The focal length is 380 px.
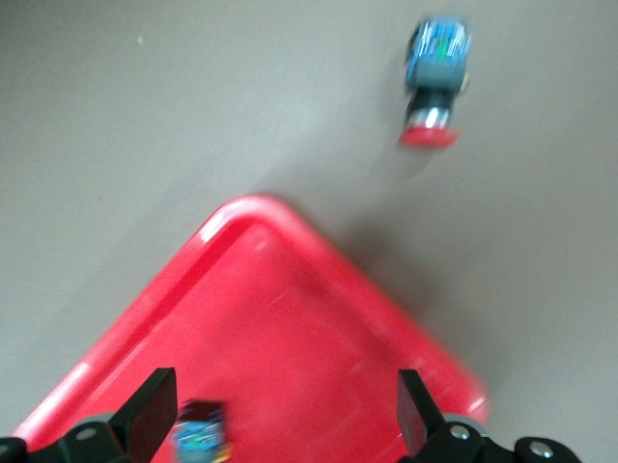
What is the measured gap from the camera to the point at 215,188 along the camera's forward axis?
0.282 metres

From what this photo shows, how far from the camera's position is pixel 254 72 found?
269mm

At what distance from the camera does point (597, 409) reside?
1.045ft

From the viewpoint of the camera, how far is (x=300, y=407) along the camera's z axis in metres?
0.312

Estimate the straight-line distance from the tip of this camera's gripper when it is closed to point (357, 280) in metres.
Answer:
0.115

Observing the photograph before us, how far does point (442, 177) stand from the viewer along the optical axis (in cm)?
28.4

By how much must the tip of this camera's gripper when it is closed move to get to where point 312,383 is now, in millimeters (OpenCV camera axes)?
(11, 60, 144)

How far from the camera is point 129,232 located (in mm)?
287

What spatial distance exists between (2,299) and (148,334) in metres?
0.118

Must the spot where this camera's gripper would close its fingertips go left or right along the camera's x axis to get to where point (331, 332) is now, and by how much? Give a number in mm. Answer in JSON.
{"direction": "right", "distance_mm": 26}

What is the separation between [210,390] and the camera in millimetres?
309

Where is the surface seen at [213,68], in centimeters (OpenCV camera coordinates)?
(-7.1, -12.0, 26.8)

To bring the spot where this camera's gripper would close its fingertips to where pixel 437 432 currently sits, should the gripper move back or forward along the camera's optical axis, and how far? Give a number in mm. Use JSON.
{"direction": "back", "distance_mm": 58}

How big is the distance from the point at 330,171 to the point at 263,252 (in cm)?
8.0

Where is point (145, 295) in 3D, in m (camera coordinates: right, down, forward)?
(-0.119, 0.043, 0.266)

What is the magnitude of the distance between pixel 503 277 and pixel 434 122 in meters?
0.139

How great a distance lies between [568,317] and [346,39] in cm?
28.2

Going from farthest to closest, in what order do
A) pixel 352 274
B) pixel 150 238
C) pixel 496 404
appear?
pixel 496 404 > pixel 150 238 > pixel 352 274

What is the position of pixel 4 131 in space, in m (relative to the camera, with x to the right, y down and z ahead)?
(-0.226, -0.077, 0.273)

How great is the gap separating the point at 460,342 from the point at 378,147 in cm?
17.3

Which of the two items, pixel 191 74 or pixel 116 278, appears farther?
pixel 116 278

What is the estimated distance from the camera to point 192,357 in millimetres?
303

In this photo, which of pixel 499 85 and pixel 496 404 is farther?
pixel 496 404

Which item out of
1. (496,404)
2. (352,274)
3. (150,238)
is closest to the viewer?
(352,274)

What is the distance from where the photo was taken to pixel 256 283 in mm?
293

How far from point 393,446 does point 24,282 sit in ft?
1.082
